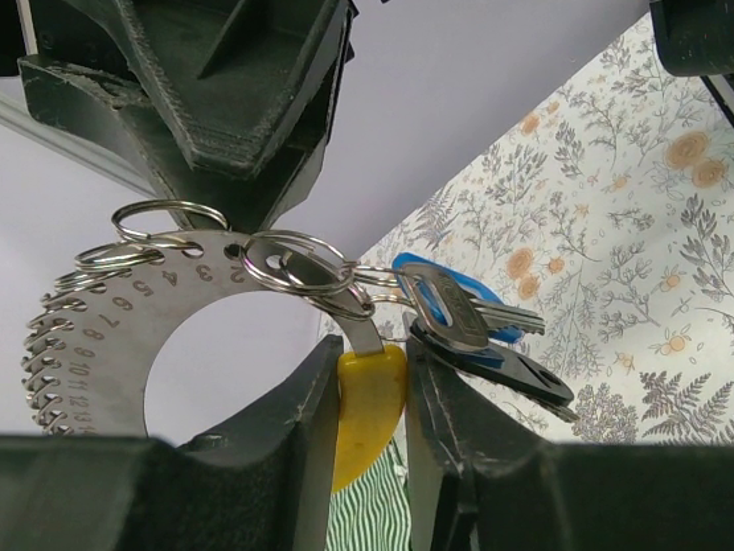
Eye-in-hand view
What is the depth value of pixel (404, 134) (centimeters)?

The depth is 81.7 centimeters.

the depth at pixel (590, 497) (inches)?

Roughly 1.2 inches from the viewpoint.

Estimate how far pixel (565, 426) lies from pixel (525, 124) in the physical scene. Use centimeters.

It comes to 43.6 centimeters.

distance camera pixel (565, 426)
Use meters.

The camera is 0.447 meters from pixel (565, 426).

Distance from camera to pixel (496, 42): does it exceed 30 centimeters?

yes

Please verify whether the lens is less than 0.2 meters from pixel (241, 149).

yes

